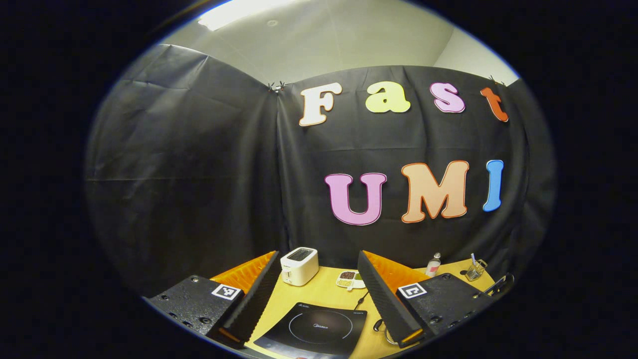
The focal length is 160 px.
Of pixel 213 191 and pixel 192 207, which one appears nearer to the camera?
pixel 192 207

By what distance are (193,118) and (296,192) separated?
2.516 feet

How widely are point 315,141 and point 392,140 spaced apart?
0.463m

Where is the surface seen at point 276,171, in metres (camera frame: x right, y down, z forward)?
(-0.276, -0.076, 1.019)

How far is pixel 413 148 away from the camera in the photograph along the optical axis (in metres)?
0.712

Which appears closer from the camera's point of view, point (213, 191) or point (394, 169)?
point (213, 191)

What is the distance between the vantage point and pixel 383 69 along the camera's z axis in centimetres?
76.3

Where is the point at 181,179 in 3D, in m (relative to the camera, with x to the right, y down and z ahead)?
(-0.519, -0.012, 0.439)

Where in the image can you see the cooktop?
[319, 329]

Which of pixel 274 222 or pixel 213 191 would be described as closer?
pixel 213 191

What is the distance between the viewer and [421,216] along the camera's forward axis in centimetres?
67.7

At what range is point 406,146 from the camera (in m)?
0.728

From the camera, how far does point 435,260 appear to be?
0.487 m

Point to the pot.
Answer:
(385, 333)

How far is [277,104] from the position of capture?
3.720 ft

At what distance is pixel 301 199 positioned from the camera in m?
0.990

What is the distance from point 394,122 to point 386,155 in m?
0.221

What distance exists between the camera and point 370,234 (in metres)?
0.792

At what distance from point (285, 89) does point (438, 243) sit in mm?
1652
